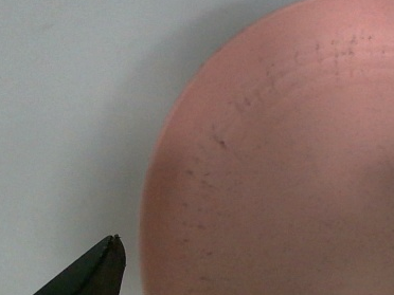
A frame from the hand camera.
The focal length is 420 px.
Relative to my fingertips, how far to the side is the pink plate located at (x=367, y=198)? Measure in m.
0.047 metres to the right
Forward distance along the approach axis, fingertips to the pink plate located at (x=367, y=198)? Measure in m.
0.085 metres
